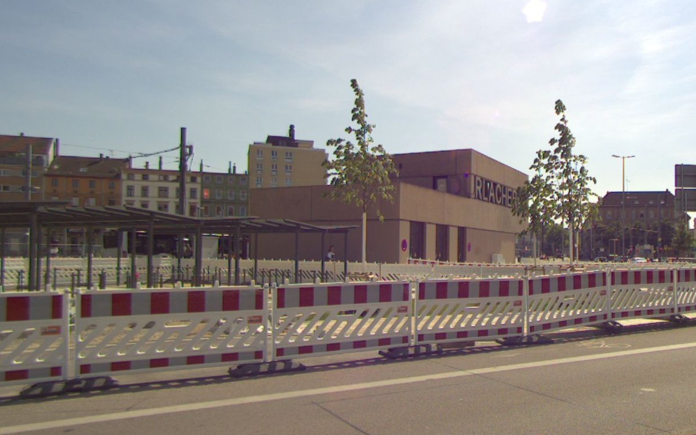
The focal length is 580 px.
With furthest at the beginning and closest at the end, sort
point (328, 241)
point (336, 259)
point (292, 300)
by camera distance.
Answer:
point (328, 241)
point (336, 259)
point (292, 300)

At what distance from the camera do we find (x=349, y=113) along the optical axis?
49.9 feet

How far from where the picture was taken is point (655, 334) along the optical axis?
909cm

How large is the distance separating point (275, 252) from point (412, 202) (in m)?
7.60

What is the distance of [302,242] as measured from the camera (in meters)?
29.6

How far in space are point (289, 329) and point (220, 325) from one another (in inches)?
88.4

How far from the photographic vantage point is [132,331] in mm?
10649

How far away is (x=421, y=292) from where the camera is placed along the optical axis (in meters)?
8.62

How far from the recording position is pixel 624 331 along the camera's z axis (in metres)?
9.71

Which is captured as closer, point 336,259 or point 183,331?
point 183,331

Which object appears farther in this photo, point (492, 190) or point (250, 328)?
point (492, 190)

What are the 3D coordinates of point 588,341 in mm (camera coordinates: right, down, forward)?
(3829, 1898, 8721)

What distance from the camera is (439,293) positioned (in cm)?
873

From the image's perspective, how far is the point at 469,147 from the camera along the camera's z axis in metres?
34.7

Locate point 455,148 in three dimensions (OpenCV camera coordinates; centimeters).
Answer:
(663, -411, 3503)

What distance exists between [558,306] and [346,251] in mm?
15082

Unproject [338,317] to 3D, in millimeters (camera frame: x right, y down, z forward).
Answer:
(-191, 2129, 12908)

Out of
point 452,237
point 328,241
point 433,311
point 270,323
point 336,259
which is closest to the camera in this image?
point 270,323

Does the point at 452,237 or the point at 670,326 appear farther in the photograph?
the point at 452,237

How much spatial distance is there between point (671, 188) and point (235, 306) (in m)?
27.3

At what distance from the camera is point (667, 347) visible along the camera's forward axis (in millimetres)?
7913

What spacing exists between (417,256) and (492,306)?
37.3ft

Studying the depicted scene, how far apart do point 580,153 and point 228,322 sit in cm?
1102
